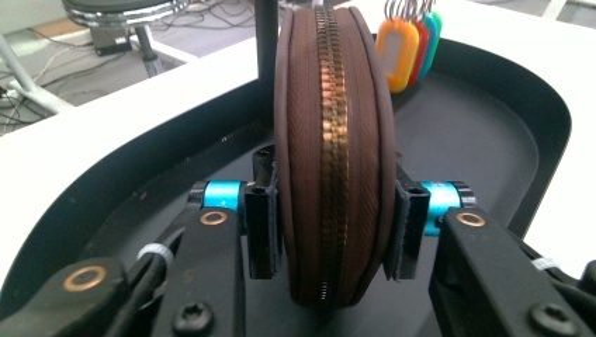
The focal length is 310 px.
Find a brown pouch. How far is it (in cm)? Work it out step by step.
Pixel: (333, 111)
Edge pixels: (277, 160), (394, 153)
Span in pixels = √((394 − 277)² + (160 − 153)²) = 117 px
Actual span ≈ 2.8 cm
Depth = focal length × actual span / span in pixels = 310 × 2.8 / 117 = 7.4 cm
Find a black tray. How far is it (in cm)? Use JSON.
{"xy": [482, 121], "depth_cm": 20.6}
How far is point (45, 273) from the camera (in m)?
0.110
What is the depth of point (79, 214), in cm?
12.7
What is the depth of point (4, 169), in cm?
17.9
